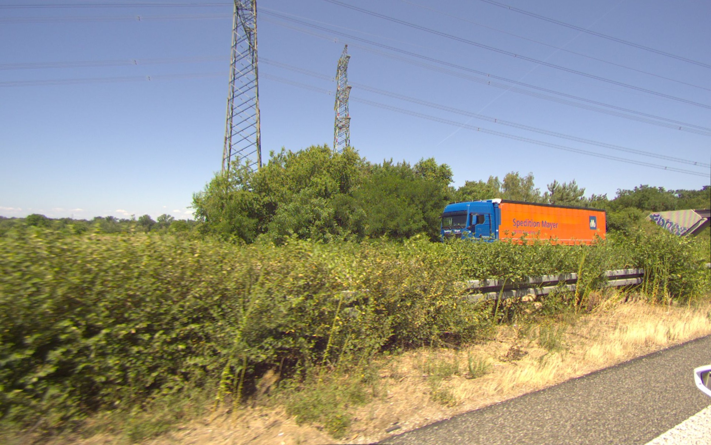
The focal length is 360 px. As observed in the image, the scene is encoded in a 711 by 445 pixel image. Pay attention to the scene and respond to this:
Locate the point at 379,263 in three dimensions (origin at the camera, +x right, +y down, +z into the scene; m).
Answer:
(0.23, 0.40, 4.01)

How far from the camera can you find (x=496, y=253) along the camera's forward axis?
17.6 ft

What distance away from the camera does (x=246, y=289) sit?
352 centimetres

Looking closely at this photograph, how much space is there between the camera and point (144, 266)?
2.82m

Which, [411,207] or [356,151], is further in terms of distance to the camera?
[356,151]

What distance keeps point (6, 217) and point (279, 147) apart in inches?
1669

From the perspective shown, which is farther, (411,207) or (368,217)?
(411,207)

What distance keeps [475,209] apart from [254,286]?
21804 mm

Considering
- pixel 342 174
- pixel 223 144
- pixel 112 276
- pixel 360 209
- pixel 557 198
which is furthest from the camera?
pixel 557 198

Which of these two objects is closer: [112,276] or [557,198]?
[112,276]

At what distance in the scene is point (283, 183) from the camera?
3298cm

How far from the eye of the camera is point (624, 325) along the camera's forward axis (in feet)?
17.7

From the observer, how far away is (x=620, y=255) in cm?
732

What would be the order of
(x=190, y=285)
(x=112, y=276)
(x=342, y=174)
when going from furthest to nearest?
(x=342, y=174) > (x=190, y=285) > (x=112, y=276)

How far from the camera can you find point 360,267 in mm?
4283

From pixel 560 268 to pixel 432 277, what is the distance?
272 centimetres

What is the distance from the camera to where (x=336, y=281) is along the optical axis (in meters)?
4.05

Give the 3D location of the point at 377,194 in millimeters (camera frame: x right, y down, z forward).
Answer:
(1711, -2721, 33155)

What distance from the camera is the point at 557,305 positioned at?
19.0 feet

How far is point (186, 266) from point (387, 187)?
33084 millimetres

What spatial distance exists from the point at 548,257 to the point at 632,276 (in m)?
3.29

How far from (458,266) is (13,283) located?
4440 mm

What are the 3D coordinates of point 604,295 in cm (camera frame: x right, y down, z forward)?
(438, 120, 647)
